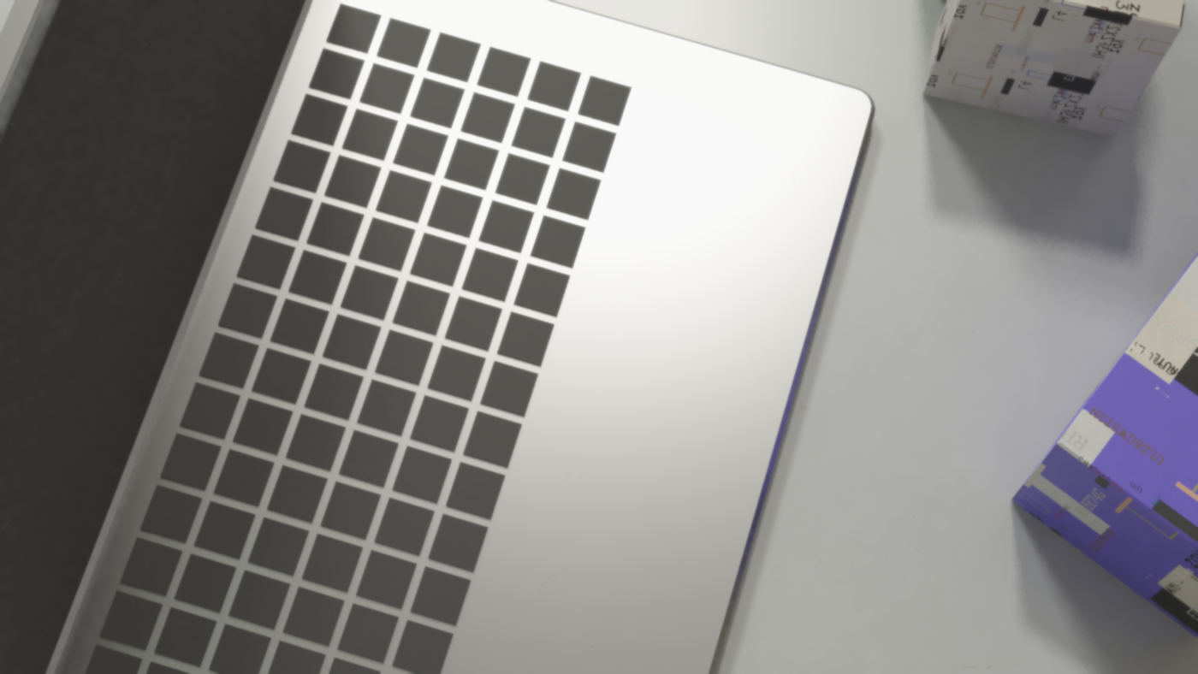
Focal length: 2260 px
Question: What's the depth of the laptop at (x=395, y=333) in this frame (cm)?
Answer: 78.2 cm

Question: How far from the camera would you say the spot at (x=564, y=531) is (cm)?
Answer: 76.2 cm

Question: What's the range from the camera to the spot at (x=838, y=85) (cm)?
Answer: 81.9 cm

Question: The laptop at (x=395, y=333) is how far from the spot at (x=572, y=294) (cm)?
Answer: 6.3 cm

Question: Estimate how far from the lens the spot at (x=771, y=170) is. (in cm)
Answer: 80.8 cm

Question: What distance is the spot at (x=1033, y=204) from the camera at (cm)?
Answer: 82.0 cm

Question: Judge whether the spot at (x=449, y=512) lies more than 170 cm away from the camera. Reply YES or NO.
Answer: NO

